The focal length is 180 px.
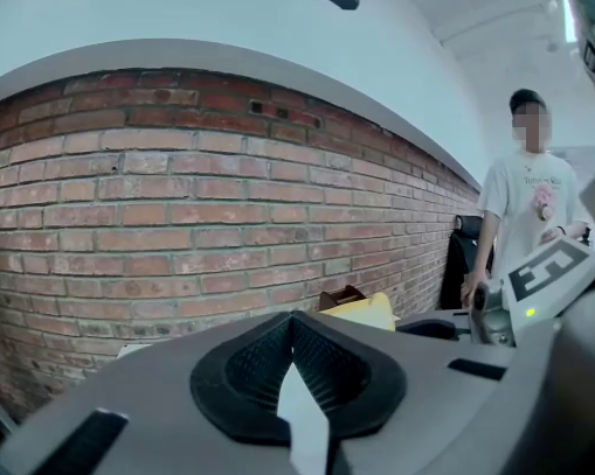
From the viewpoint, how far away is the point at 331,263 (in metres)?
0.56

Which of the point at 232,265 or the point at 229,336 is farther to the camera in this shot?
the point at 232,265

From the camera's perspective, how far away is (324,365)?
0.255ft

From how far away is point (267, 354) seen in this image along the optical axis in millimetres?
82

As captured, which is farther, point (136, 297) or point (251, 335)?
point (136, 297)

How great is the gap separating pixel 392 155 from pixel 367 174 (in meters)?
0.19

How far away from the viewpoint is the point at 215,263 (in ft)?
1.30

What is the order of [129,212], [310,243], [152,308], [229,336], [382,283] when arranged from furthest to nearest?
[382,283] → [310,243] → [152,308] → [129,212] → [229,336]

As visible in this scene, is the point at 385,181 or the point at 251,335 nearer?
the point at 251,335

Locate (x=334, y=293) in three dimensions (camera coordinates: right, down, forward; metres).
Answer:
(0.104, 0.156, 0.474)

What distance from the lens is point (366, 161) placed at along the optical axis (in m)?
0.58

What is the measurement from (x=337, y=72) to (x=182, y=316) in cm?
70.8

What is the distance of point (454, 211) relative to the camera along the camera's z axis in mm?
1079

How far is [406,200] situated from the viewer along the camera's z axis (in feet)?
2.38

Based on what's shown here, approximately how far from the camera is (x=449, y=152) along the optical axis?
0.67 metres

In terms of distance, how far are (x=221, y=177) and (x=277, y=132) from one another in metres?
0.20

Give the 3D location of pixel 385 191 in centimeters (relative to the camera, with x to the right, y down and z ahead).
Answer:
(34.8, -18.0, 64.7)

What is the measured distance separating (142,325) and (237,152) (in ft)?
1.60

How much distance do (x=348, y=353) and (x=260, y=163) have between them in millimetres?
439

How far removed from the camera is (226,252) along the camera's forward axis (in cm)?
40.5

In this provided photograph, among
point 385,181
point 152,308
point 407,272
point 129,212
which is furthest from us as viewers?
point 407,272

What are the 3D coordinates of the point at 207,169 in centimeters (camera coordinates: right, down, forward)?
(-20.7, -15.6, 36.2)

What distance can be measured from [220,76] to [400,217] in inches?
32.29
